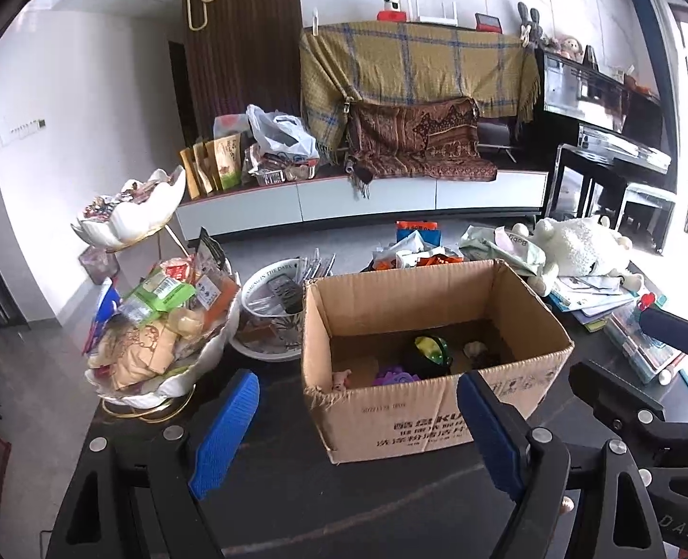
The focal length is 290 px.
Query: Depth comparison between pixel <285, 302> and the low cabinet at <399, 199>: which is farther?
Result: The low cabinet at <399, 199>.
Query: Looking at this photo, is the patterned throw at <417, 144> farther from the camera than the plaid blanket at <413, 68>?
Result: Yes.
Query: Does pixel <284, 213> sit beyond the 1 meter mark from the camera?
Result: Yes.
Query: Could you tell me how far apart the plaid blanket at <413, 68> and the low cabinet at <399, 199> really are?
Result: About 0.70 meters.
Query: Out of pixel <449, 423> and pixel <229, 240>, which one is the farther away?
Result: Pixel <229, 240>.
